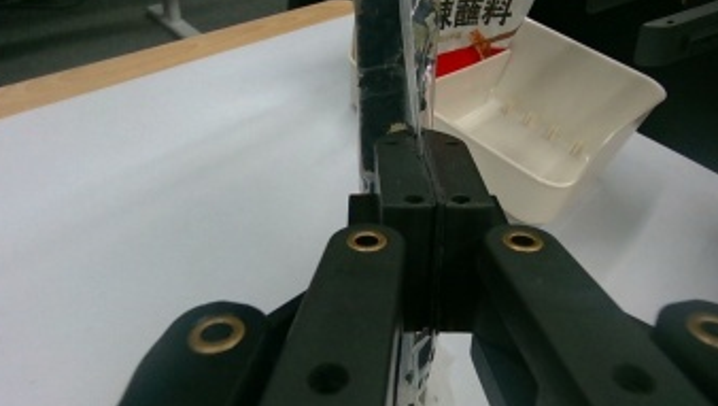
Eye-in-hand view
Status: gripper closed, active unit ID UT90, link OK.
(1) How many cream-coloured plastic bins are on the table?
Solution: One
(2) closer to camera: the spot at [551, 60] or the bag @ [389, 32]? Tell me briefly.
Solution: Closer: the bag @ [389, 32]
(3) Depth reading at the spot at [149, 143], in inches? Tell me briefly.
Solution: 14.3 inches or so.
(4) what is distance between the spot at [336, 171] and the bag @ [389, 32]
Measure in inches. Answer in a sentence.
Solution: I'd say 9.8 inches.
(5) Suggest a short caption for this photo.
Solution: Gripper holding a shiny packet beside a bin
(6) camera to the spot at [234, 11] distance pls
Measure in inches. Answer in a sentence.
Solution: That's 77.5 inches.
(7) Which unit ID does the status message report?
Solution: UT90
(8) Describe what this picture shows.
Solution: A black gripper holds a dark, shiny packet above a white table with wooden edging, next to a cream plastic bin that has a packet with printed characters in it.
